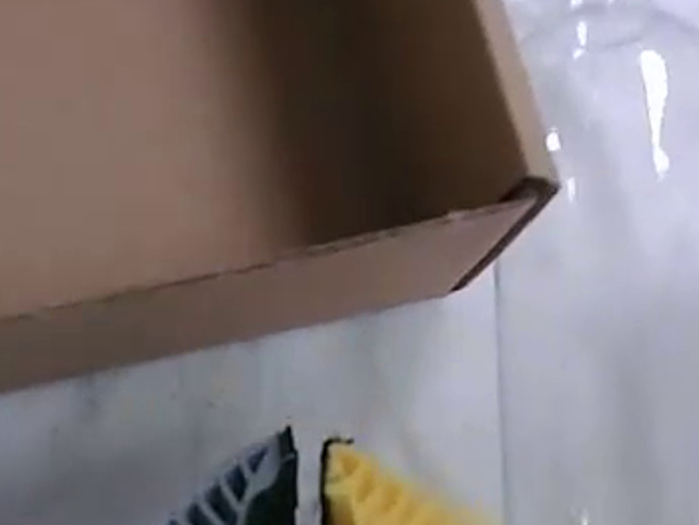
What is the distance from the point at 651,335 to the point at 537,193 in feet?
0.199

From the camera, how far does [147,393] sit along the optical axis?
0.540 ft

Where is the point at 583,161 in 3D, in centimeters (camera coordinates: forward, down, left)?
(18.7, -2.1, -4.8)

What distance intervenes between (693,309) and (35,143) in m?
0.133

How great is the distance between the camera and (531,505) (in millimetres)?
161

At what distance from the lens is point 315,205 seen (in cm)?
17.9

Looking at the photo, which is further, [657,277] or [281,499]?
[657,277]

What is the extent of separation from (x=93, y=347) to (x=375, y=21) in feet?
0.272

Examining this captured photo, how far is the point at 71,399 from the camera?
0.163 metres

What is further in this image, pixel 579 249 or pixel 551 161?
pixel 579 249

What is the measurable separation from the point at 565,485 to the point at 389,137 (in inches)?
2.97

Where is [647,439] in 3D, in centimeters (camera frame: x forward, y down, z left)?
(16.7, 3.3, -5.6)

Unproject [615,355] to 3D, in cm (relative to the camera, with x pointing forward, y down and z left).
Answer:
(17.3, 1.8, -5.2)

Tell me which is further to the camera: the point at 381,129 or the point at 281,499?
the point at 381,129

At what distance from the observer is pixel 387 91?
0.179 meters

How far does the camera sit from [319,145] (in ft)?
0.601

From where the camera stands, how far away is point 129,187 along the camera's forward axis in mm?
177

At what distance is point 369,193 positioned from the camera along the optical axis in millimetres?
180

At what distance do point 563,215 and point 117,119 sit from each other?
3.57 inches

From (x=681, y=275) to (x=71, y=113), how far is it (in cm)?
12.5

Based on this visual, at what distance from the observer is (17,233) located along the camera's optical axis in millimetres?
172
